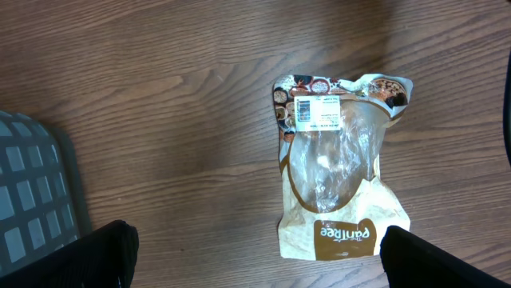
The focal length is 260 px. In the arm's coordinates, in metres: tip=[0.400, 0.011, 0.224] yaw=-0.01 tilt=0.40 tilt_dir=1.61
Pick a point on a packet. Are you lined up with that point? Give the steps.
Packet: pixel (336, 113)
Where the gripper would land: (258, 161)
Gap right in the image ≈ 0.083 m
Gap up in the image ≈ 0.059 m
Image right, in the arm's axes = (cos(yaw), sin(yaw)) = (cos(-0.01), sin(-0.01)) = (1.000, -0.010)
Image up, in the arm's axes = (-sin(yaw), cos(yaw)) = (0.010, 1.000)
Move = gap right × image right + gap up × image up = 0.083 × (1.000, -0.010) + 0.059 × (0.010, 1.000) = (0.084, 0.058) m
Goal = tip + move = (0.400, 0.011) + (0.084, 0.058) = (0.484, 0.069) m
Distance to move = √(0.084² + 0.058²) = 0.102 m
Lined up (within 0.02 m)? 0.102 ≥ 0.02, so no
